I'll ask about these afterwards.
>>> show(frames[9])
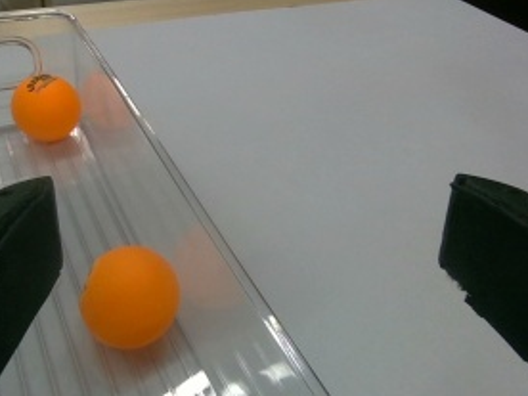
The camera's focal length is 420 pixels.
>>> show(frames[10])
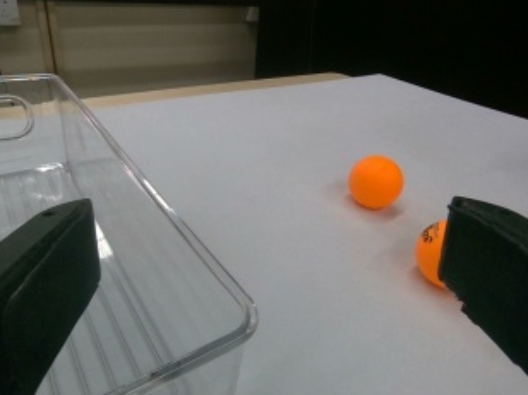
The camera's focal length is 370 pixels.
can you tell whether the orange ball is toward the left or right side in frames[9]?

Left.

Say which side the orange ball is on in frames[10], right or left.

Right.

